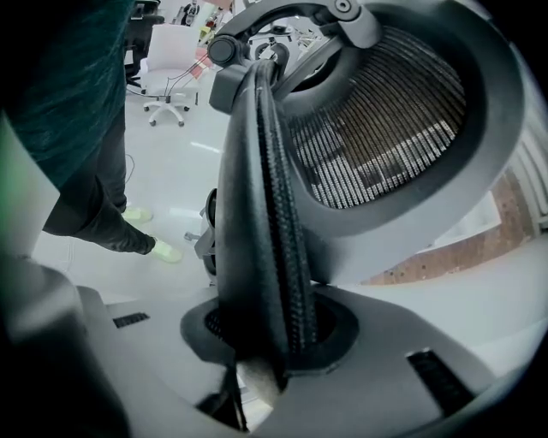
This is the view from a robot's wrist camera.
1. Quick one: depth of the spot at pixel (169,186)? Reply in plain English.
By my estimate, the spot at pixel (169,186) is 86.7 cm from the camera.
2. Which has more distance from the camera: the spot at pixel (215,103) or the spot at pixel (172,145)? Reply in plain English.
Between the spot at pixel (172,145) and the spot at pixel (215,103), the object deeper in the scene is the spot at pixel (172,145).
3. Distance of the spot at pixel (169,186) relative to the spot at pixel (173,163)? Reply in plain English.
As the crow flies, the spot at pixel (173,163) to the spot at pixel (169,186) is 22.9 cm.
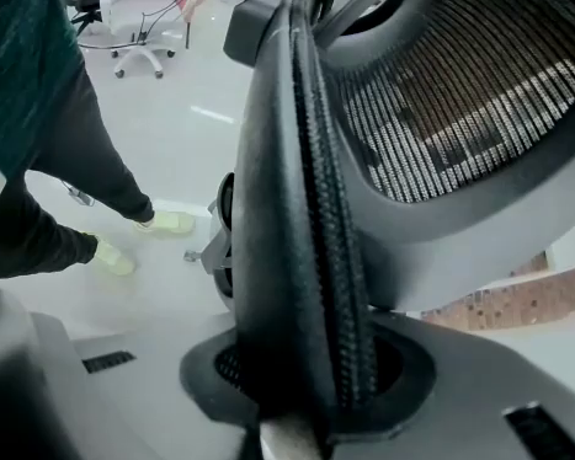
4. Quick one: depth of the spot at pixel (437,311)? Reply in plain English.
By my estimate, the spot at pixel (437,311) is 104.4 cm from the camera.
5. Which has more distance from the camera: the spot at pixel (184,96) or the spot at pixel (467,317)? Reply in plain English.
Between the spot at pixel (467,317) and the spot at pixel (184,96), the object deeper in the scene is the spot at pixel (184,96).
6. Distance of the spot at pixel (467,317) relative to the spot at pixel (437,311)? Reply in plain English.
As the crow flies, the spot at pixel (437,311) to the spot at pixel (467,317) is 22.1 cm.
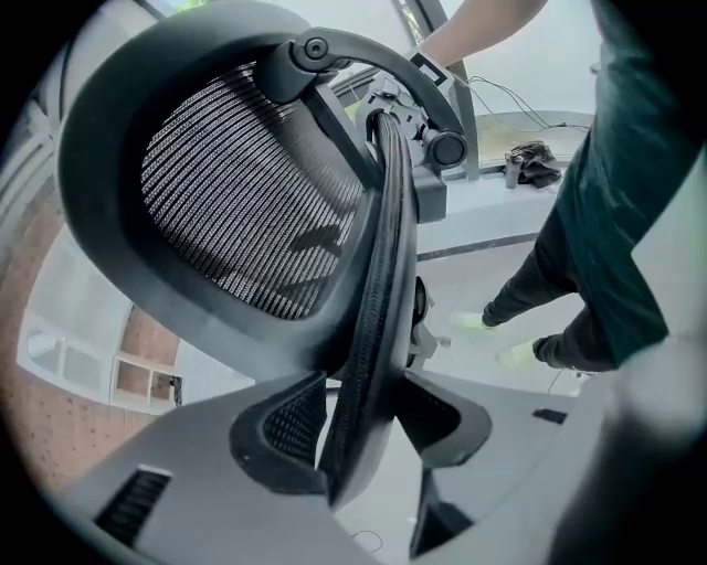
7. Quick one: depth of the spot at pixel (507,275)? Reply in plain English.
By my estimate, the spot at pixel (507,275) is 85.9 cm from the camera.
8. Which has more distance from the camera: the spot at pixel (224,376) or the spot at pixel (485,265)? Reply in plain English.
Between the spot at pixel (485,265) and the spot at pixel (224,376), the object deeper in the scene is the spot at pixel (485,265).
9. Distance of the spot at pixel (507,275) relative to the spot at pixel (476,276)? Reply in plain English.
As the crow flies, the spot at pixel (476,276) to the spot at pixel (507,275) is 21.1 cm.
